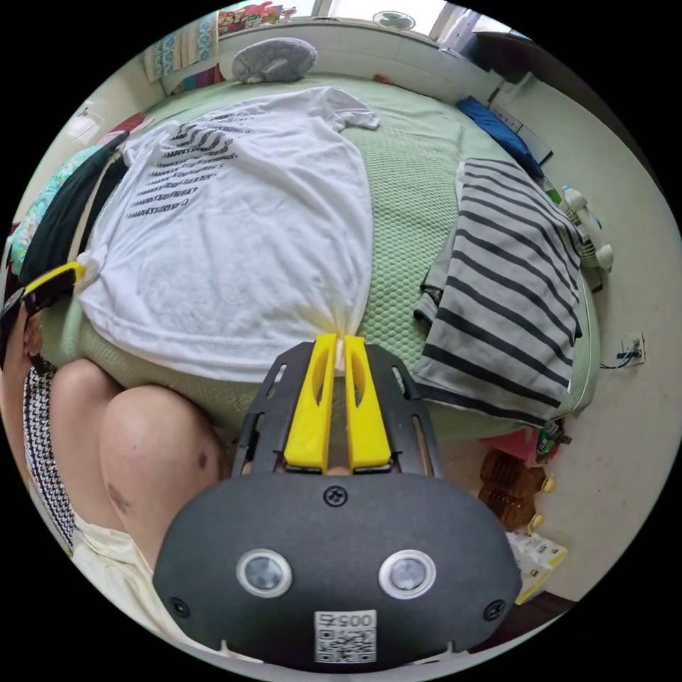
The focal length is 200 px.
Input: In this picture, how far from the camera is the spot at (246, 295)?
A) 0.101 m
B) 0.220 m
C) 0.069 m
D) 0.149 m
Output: D)
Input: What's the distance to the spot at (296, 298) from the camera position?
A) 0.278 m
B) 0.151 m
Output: B)
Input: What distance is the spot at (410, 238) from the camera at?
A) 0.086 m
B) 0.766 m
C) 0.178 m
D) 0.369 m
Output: C)
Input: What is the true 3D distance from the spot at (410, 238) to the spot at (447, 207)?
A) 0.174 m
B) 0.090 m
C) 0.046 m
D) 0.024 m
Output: B)
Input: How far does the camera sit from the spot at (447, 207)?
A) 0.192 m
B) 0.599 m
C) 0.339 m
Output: A)
